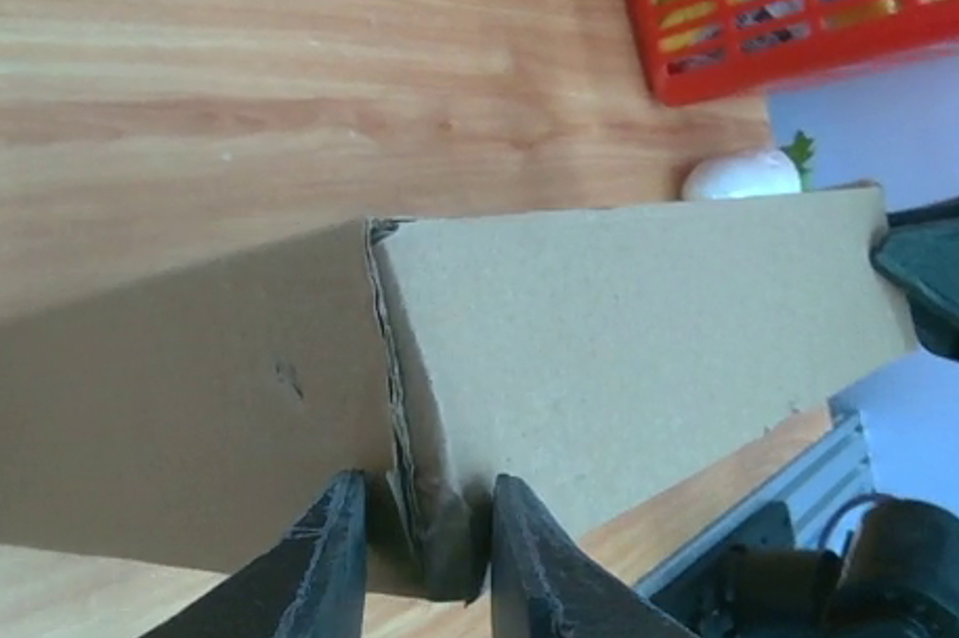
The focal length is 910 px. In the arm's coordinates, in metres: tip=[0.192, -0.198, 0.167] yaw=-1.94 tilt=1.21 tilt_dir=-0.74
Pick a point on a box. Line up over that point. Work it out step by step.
Box: pixel (576, 349)
Spot straight below the gripper: (425, 490)
Gap right in the picture ≈ 0.035 m
Gap up in the picture ≈ 0.029 m
Picture right, in the arm's axes = (cos(yaw), sin(yaw)) = (cos(-1.94), sin(-1.94)) = (-0.361, -0.933)
Picture up, in the arm's axes = (-sin(yaw), cos(yaw)) = (0.933, -0.361)
Move = gap right × picture right + gap up × picture up = 0.035 × (-0.361, -0.933) + 0.029 × (0.933, -0.361) = (0.014, -0.043) m
New position = tip + move = (0.192, -0.198) + (0.014, -0.043) = (0.206, -0.241) m
Length of the move = √(0.014² + (-0.043)²) = 0.045 m
Already lined up (within 0.02 m)? 0.045 ≥ 0.02, so no
